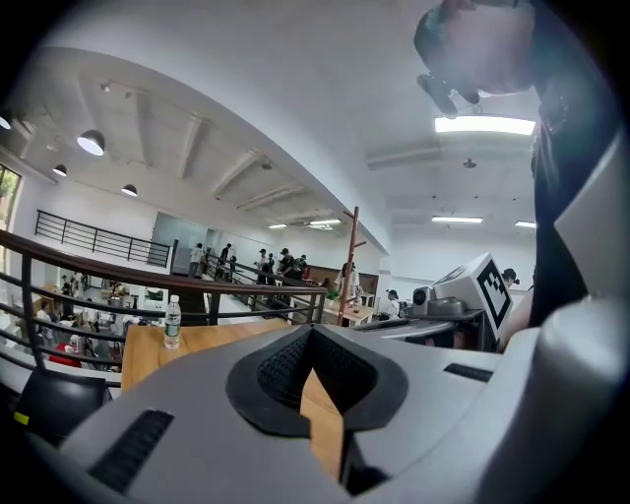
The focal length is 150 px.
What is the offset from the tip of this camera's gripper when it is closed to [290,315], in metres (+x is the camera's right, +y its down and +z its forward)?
(-0.371, 0.968, 2.181)

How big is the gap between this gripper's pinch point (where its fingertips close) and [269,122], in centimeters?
144.8

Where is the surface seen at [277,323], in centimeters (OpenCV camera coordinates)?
(-27.0, 52.9, 103.2)

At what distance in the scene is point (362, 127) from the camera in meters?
1.896

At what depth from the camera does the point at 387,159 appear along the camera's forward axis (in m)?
2.369

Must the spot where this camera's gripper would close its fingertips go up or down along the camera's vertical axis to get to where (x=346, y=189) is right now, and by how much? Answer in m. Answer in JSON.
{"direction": "up", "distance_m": 0.943}

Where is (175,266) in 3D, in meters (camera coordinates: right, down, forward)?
(-5.430, 0.535, 4.620)

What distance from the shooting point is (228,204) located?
574.6 cm

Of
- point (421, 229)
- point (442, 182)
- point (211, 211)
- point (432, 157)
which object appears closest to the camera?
point (432, 157)

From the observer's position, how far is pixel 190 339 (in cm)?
52.0

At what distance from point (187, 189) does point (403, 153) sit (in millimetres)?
6706

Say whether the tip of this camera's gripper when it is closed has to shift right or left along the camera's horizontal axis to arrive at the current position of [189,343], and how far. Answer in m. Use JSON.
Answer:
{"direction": "left", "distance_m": 0.563}

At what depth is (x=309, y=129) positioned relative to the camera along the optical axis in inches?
54.11

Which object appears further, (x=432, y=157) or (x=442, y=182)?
(x=442, y=182)

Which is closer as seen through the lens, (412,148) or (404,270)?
(412,148)

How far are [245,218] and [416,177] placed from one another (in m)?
5.946

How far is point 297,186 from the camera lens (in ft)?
12.698

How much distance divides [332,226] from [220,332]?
4767 mm

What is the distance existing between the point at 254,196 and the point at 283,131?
436.0 cm

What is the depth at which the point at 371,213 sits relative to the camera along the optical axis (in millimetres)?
2854

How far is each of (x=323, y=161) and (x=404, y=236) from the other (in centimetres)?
405.5

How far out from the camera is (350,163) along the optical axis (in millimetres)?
2170

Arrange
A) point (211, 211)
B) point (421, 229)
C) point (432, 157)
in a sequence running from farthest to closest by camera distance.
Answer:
point (211, 211)
point (421, 229)
point (432, 157)

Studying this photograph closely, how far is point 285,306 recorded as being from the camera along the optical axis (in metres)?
2.325

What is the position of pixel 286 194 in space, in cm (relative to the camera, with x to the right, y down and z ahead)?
(-79.8, -177.6, 429.8)

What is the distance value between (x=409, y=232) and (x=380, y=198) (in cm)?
185.8

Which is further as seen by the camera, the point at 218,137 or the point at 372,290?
the point at 372,290
